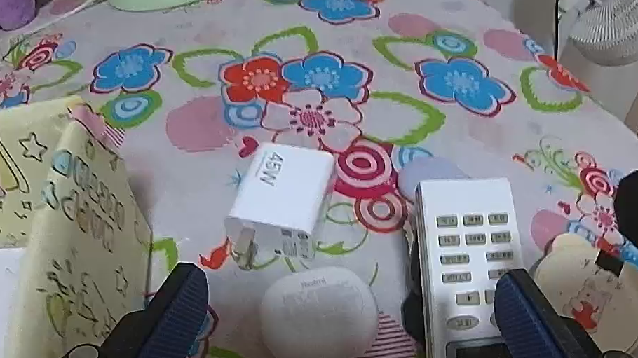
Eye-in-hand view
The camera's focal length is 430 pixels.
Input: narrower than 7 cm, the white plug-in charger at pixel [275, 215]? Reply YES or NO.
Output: YES
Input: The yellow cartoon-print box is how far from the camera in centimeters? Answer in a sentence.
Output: The camera's distance to the yellow cartoon-print box comes out to 16.1 cm.
